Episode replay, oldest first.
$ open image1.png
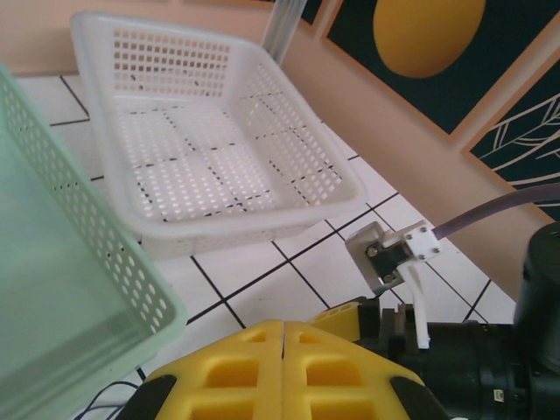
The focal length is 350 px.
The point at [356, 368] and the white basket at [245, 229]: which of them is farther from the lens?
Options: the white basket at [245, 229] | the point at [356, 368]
the white basket at [245, 229]

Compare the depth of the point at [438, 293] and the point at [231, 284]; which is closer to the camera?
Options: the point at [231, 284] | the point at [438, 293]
the point at [231, 284]

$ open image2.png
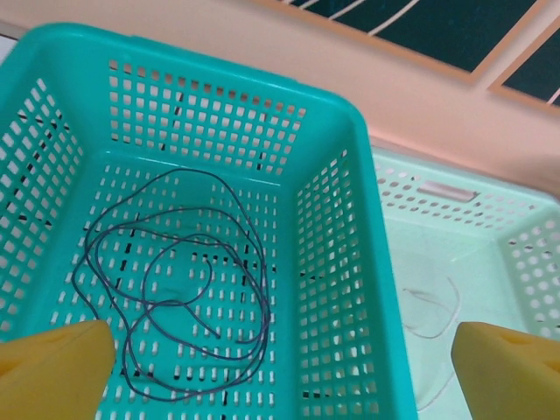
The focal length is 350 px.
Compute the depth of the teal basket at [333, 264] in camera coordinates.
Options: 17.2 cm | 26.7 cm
26.7 cm

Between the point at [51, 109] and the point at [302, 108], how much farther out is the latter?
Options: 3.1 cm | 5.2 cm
5.2 cm

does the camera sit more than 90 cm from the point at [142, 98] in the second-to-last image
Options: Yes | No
No

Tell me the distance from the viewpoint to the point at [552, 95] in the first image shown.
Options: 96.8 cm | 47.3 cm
47.3 cm

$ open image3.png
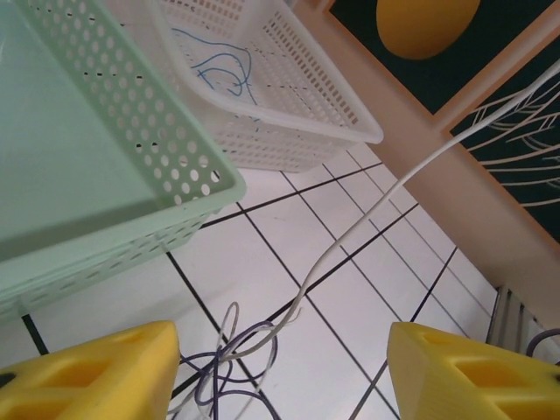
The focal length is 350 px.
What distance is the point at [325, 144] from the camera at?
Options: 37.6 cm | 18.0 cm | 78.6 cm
37.6 cm

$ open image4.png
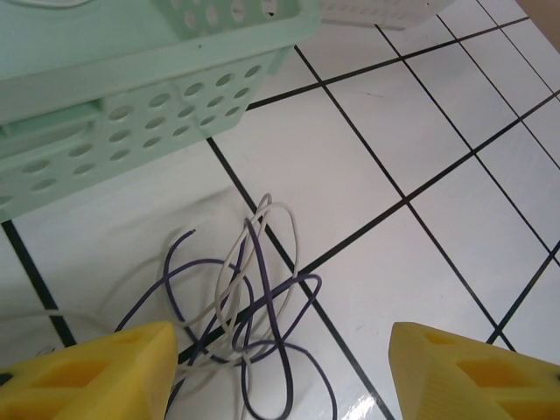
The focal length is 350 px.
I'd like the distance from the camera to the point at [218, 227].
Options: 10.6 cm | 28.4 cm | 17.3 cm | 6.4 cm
17.3 cm

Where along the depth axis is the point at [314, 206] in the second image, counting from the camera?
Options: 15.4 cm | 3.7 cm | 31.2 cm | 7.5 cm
31.2 cm

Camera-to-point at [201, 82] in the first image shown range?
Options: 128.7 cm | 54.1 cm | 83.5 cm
54.1 cm

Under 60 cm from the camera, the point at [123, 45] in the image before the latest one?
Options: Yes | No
Yes

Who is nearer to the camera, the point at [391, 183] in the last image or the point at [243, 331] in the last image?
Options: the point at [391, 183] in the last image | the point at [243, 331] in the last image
the point at [243, 331] in the last image

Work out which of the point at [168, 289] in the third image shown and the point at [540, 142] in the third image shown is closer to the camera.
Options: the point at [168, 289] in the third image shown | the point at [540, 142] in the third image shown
the point at [168, 289] in the third image shown

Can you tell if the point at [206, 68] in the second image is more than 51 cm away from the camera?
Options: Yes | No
No

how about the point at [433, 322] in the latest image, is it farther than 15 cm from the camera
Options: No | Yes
Yes

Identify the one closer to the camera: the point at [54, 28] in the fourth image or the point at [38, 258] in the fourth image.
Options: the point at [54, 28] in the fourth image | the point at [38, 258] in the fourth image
the point at [38, 258] in the fourth image

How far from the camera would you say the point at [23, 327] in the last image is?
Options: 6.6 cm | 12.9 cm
12.9 cm

